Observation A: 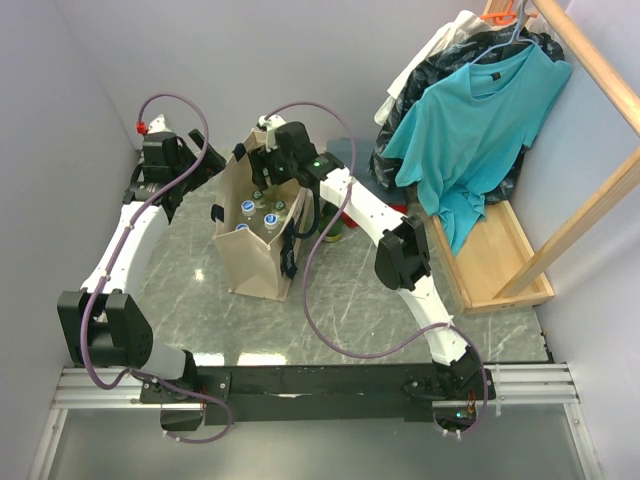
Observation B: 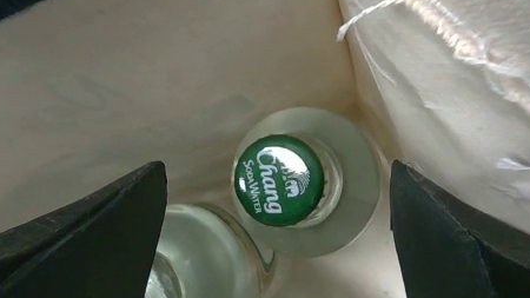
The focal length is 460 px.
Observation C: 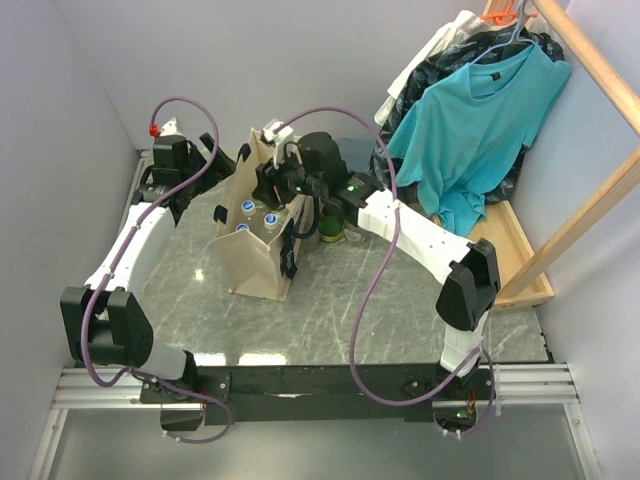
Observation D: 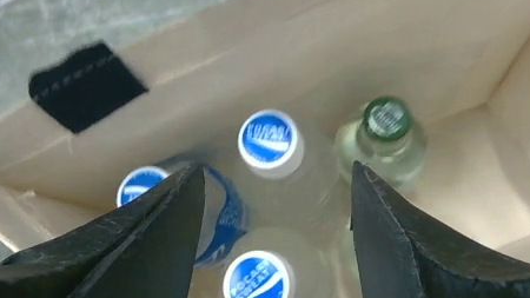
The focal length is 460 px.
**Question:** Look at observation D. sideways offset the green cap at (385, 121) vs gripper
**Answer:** Something like 57 mm to the right.

